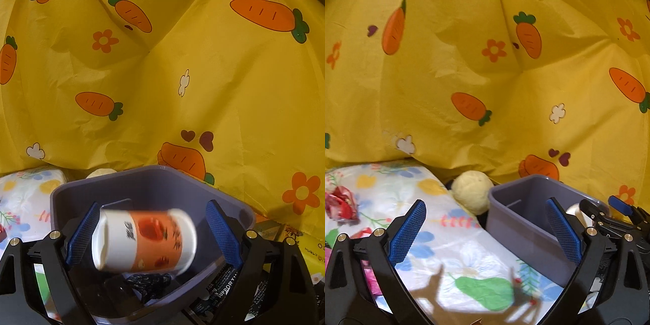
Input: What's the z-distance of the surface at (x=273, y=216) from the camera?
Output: 248mm
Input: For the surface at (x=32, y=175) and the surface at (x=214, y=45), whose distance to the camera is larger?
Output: the surface at (x=32, y=175)
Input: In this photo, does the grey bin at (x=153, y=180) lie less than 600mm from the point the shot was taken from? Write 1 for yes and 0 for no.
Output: 1
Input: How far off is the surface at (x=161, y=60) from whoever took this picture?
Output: 390mm
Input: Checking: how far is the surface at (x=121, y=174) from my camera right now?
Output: 284mm
